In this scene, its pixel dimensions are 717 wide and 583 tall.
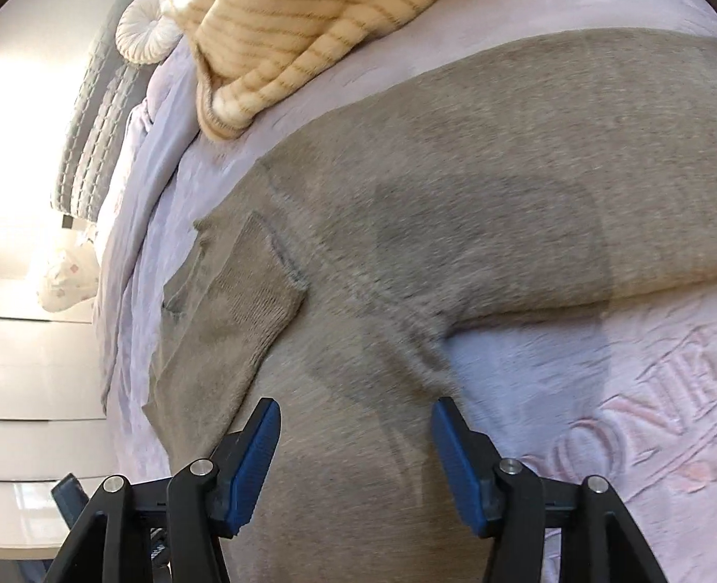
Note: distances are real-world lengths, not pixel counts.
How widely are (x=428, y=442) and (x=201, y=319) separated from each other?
22.9cm

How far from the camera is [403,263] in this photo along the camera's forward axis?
0.475 feet

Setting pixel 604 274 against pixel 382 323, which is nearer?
pixel 604 274

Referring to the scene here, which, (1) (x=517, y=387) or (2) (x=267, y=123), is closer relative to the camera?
(1) (x=517, y=387)

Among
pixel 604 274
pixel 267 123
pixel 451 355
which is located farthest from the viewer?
pixel 267 123

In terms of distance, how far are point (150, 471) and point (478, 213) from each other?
62.3 centimetres

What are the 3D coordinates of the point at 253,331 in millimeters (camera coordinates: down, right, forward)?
(25, -69, 203)

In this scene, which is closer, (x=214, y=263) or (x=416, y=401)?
(x=416, y=401)

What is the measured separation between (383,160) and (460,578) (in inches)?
8.24

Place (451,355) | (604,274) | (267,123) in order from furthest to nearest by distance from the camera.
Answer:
1. (267,123)
2. (451,355)
3. (604,274)

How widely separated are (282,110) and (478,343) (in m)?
0.240

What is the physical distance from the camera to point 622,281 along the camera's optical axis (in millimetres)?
86

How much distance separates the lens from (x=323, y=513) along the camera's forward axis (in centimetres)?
15.0

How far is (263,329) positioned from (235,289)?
4.9cm

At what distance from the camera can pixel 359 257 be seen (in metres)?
0.160

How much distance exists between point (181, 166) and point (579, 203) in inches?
20.47

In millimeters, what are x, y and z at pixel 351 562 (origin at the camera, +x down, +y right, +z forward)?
(150, -4, 131)

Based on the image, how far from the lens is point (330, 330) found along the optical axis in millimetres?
164

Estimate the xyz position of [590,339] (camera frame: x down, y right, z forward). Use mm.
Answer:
(15, 84, 93)

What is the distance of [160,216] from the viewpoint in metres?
0.461

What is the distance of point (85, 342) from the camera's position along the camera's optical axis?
4.984ft

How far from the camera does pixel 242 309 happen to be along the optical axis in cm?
21.6

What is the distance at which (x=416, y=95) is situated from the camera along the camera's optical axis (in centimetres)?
15.6
